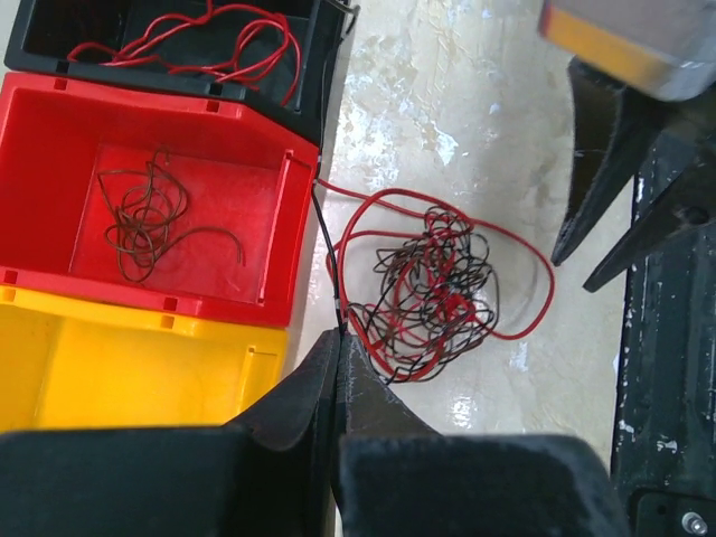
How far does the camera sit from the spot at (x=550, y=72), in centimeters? 32.5 cm.
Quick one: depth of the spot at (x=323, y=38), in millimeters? 289 mm.
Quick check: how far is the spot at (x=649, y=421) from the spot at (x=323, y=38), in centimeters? 34.0 cm.
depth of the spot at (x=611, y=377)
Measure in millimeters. 301 mm.
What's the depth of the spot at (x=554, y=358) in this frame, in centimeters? 30.3 cm.
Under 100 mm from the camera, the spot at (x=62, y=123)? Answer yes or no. No.
